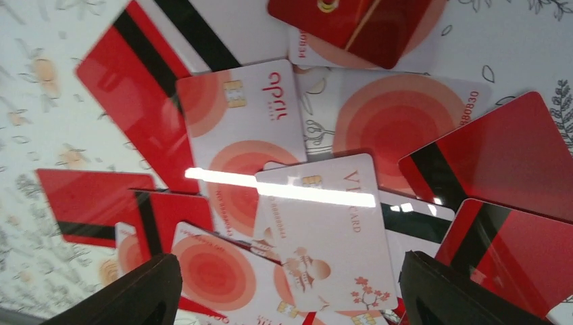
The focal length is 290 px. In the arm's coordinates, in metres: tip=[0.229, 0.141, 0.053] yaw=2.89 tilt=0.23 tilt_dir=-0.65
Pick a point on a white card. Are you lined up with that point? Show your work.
White card: pixel (319, 196)
Going straight down, the gripper lands at: (315, 203)
Offset right in the image: about 0.001 m
Offset up in the image: about 0.003 m
Image right, in the arm's axes = (cos(yaw), sin(yaw)) = (cos(2.89), sin(2.89)) = (-0.969, 0.249)
Image up, in the arm's axes = (-sin(yaw), cos(yaw)) = (-0.249, -0.969)
Move = offset right * image right + offset up * image up = 0.001 * (-0.969, 0.249) + 0.003 * (-0.249, -0.969) = (-0.002, -0.003) m
Target = tip + move = (0.229, 0.141) + (-0.002, -0.003) = (0.227, 0.138) m
Length of the move = sqrt((-0.002)^2 + (-0.003)^2) = 0.004 m
Lined up (within 0.02 m)? 0.004 < 0.02, so yes
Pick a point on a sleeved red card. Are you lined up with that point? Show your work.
Sleeved red card: pixel (500, 160)
Going straight down, the gripper lands at: (315, 203)
Offset right in the image: about 0.072 m
Offset up in the image: about 0.026 m
Image right, in the arm's axes = (cos(yaw), sin(yaw)) = (cos(2.89), sin(2.89)) = (-0.969, 0.249)
Image up, in the arm's axes = (-sin(yaw), cos(yaw)) = (-0.249, -0.969)
Move = offset right * image right + offset up * image up = 0.072 * (-0.969, 0.249) + 0.026 * (-0.249, -0.969) = (-0.076, -0.007) m
Target = tip + move = (0.229, 0.141) + (-0.076, -0.007) = (0.153, 0.134) m
Length of the move = sqrt((-0.076)^2 + (-0.007)^2) = 0.076 m
Lined up (within 0.02 m)? 0.076 >= 0.02, so no
